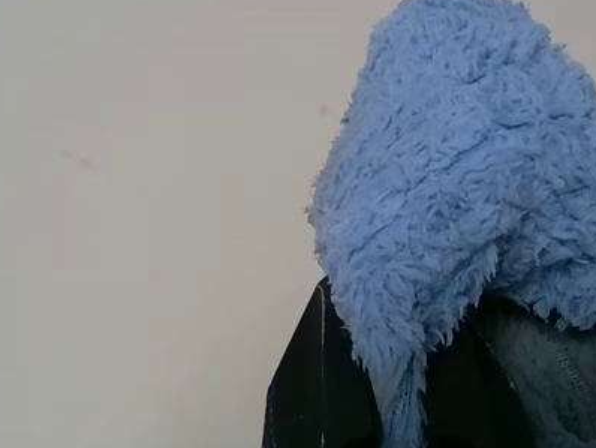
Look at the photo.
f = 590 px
viewer distance to the spot at pixel x=331, y=400 ... 0.083 metres
front-most of the spot at pixel x=166, y=8, the spot at pixel x=548, y=391 ... the spot at pixel x=548, y=391
measured distance the rag at pixel x=491, y=201 to the spot at pixel x=382, y=301 ... 0.021 metres
true distance the spot at pixel x=548, y=391 to the spot at pixel x=169, y=125 ... 0.108 metres
camera-to-spot at pixel x=476, y=270 distance ... 0.086 metres
3D distance between the spot at pixel x=331, y=400 and the spot at pixel x=186, y=38 ... 0.118 metres
